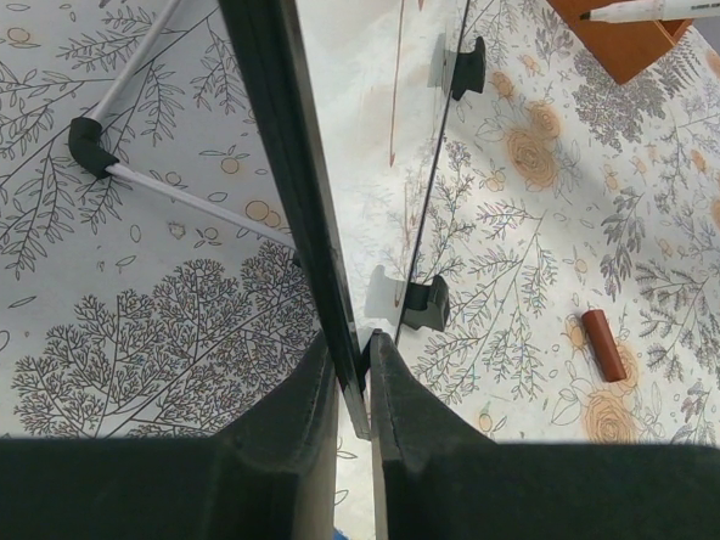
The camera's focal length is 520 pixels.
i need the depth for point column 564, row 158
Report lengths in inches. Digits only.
14.1
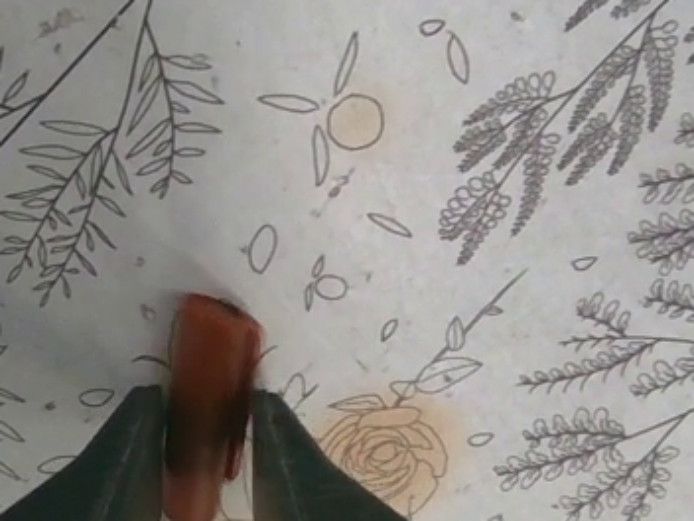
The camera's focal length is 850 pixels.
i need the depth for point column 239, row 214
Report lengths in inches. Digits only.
5.5
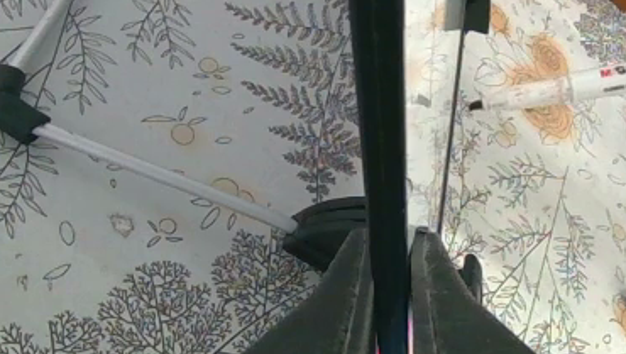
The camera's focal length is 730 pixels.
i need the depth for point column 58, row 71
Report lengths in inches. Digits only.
9.6
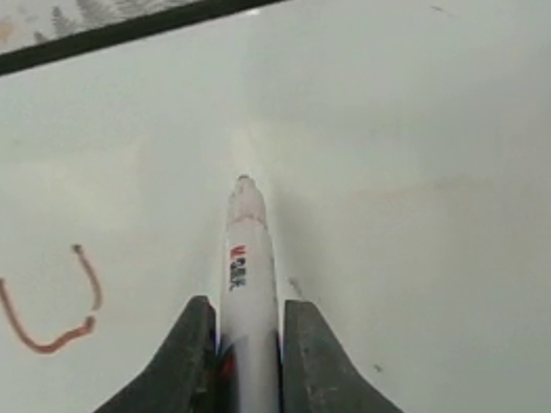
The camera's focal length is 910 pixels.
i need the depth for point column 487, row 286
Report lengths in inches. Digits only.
10.5
